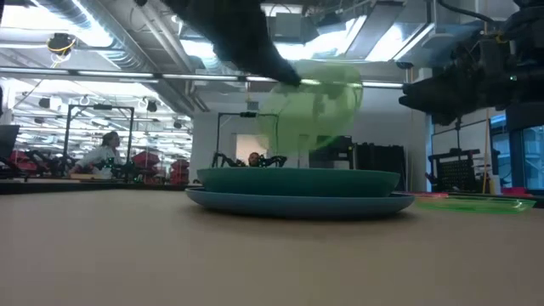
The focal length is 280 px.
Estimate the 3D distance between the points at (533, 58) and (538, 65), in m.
0.031
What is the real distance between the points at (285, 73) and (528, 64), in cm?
35.9
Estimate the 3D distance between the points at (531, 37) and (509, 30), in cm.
3.9
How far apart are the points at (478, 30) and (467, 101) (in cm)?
10.2
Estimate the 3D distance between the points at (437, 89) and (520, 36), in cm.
13.9
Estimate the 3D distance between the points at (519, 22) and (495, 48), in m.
0.122
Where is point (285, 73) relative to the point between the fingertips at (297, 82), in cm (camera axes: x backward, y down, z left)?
0.8, -0.7, 1.3
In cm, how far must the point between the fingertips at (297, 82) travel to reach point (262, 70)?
4.0
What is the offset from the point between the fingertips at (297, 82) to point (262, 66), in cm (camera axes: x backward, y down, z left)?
1.3, -1.3, 3.7
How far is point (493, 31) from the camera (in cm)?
38.8
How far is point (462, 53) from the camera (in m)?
0.429
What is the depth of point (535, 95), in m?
0.383
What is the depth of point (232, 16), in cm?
25.2
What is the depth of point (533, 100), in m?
0.392
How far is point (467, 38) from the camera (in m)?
0.413
